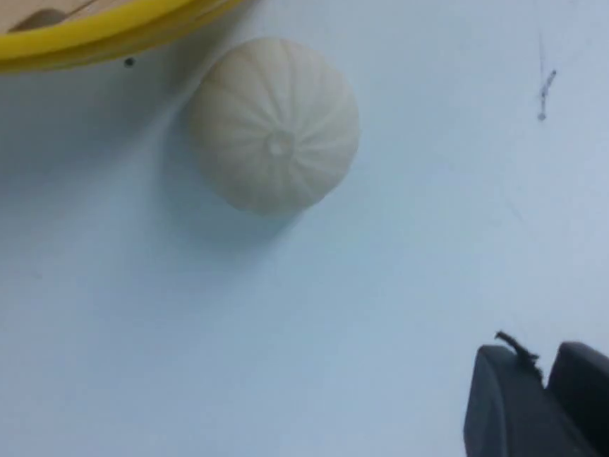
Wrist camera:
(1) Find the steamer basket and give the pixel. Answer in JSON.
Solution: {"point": [39, 41]}
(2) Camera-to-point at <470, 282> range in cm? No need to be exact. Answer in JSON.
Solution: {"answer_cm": 24}
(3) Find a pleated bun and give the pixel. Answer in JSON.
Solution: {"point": [274, 126]}
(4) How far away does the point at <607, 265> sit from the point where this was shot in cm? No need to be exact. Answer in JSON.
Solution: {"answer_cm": 25}
